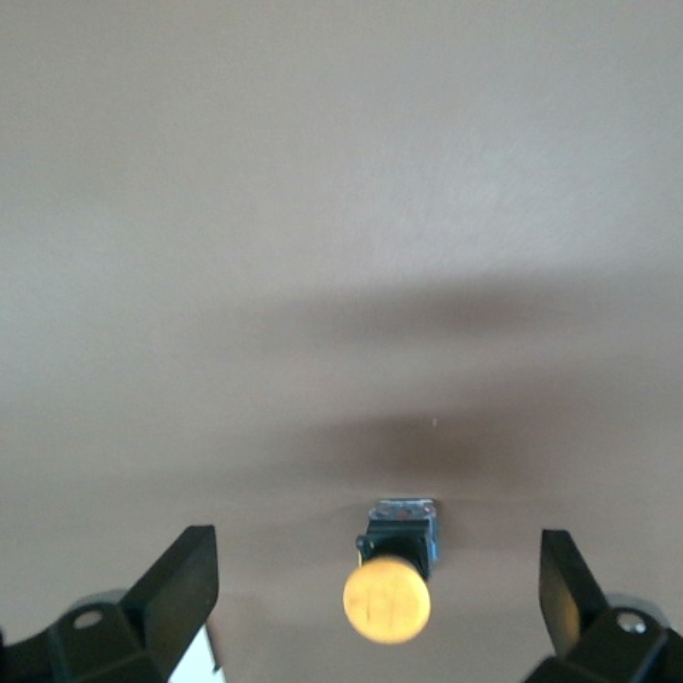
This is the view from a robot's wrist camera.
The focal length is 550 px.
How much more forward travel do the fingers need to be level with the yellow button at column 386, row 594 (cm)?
7 cm

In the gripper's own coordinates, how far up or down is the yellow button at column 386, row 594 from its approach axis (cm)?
6 cm down

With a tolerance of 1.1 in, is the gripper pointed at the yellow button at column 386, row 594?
no

